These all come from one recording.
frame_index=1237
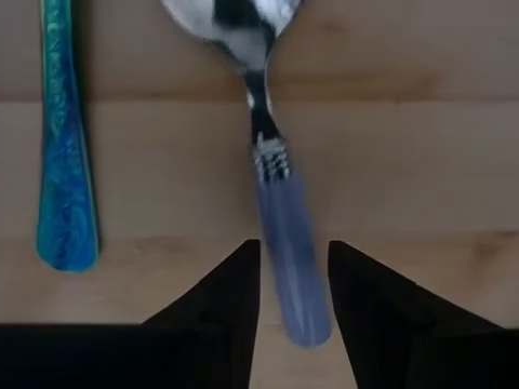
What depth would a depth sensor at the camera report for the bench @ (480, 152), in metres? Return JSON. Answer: {"answer_m": 0.103}
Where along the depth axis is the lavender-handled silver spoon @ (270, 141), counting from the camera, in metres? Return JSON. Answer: {"answer_m": 0.099}
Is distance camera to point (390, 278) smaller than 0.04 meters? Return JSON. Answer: {"answer": false}
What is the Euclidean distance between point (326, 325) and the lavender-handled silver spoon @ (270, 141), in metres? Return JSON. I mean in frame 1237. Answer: {"answer_m": 0.079}
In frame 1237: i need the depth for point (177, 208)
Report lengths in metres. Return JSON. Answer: {"answer_m": 0.113}
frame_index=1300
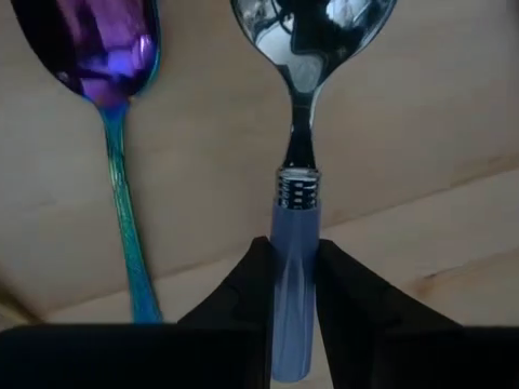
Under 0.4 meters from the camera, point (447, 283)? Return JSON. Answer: {"answer": true}
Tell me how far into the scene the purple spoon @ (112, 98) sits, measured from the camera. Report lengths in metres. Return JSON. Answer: {"answer_m": 0.126}
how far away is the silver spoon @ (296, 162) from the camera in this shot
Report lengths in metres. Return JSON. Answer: {"answer_m": 0.086}
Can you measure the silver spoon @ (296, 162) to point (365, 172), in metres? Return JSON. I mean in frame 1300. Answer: {"answer_m": 0.079}
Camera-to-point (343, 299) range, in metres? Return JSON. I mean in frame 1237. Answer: {"answer_m": 0.089}
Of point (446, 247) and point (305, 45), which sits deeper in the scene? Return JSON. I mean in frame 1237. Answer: {"answer": "point (446, 247)"}
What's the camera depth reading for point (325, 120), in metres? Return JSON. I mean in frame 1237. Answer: {"answer_m": 0.098}
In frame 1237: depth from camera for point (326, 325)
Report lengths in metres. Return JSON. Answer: {"answer_m": 0.135}
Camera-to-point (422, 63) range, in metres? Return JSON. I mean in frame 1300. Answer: {"answer_m": 0.140}
